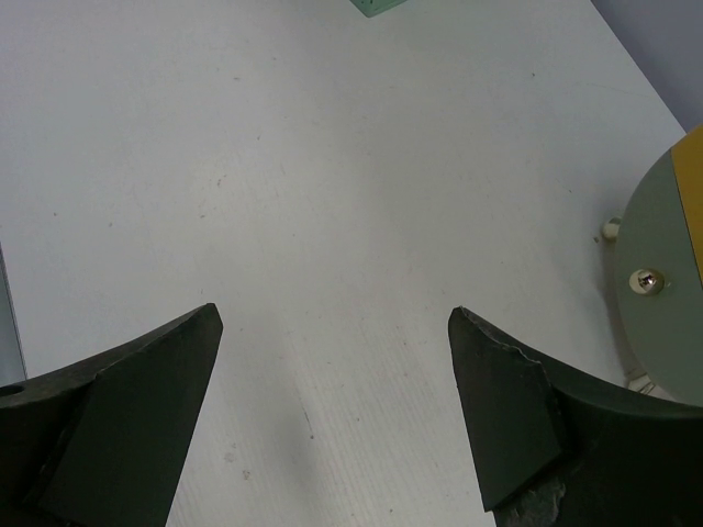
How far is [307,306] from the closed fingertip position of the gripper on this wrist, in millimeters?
181

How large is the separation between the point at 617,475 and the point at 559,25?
0.62 m

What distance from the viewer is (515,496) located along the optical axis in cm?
9.2

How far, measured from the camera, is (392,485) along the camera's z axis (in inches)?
11.56

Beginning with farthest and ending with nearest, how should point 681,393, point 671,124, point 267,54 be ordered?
point 671,124 → point 267,54 → point 681,393

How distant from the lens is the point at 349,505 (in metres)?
0.28

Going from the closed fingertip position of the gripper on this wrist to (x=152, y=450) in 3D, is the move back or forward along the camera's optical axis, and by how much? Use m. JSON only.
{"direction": "back", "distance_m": 0.048}

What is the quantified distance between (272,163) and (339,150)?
62 millimetres

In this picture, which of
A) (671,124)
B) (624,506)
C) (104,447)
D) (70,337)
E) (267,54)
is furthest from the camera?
(671,124)

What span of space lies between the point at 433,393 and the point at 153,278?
0.22 metres

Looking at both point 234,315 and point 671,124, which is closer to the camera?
point 234,315

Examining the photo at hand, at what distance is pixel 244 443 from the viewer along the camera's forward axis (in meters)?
0.28

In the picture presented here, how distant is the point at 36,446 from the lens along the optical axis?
6.4cm

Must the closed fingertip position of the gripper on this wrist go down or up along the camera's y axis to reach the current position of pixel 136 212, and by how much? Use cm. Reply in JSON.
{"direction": "up", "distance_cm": 6.0}

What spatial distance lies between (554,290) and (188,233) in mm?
316

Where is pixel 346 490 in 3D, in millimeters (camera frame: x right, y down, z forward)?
(-4, 147, 285)

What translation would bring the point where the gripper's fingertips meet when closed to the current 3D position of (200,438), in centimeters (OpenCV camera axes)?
(-9.1, 9.2, 12.5)

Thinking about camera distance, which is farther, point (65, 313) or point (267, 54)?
point (267, 54)

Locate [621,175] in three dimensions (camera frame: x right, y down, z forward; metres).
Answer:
(0.290, -0.102, 0.459)

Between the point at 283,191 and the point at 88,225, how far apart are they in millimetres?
148

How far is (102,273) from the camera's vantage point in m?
0.30

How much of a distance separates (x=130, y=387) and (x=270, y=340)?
224mm

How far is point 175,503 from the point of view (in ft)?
0.86

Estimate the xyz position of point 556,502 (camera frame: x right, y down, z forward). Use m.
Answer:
(0.036, 0.041, 0.076)

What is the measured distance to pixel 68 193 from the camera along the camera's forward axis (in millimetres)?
317

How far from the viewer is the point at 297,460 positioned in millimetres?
284
